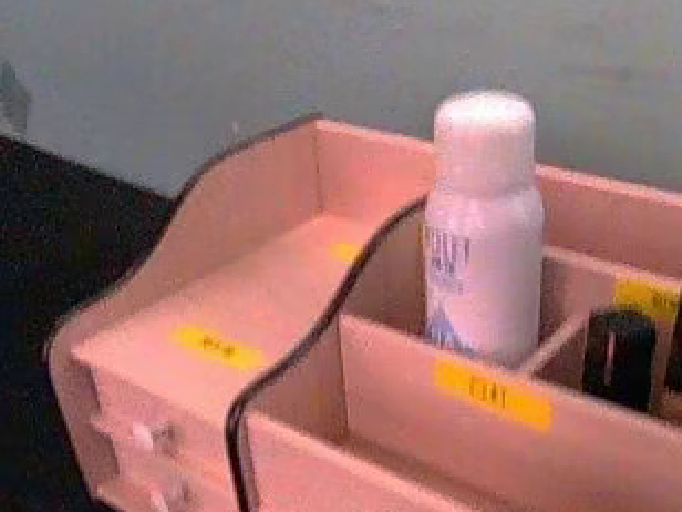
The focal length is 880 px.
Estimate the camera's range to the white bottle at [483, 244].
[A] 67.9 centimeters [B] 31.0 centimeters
B
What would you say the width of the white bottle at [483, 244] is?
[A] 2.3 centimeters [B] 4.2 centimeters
B
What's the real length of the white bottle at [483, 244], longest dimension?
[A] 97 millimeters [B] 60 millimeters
A
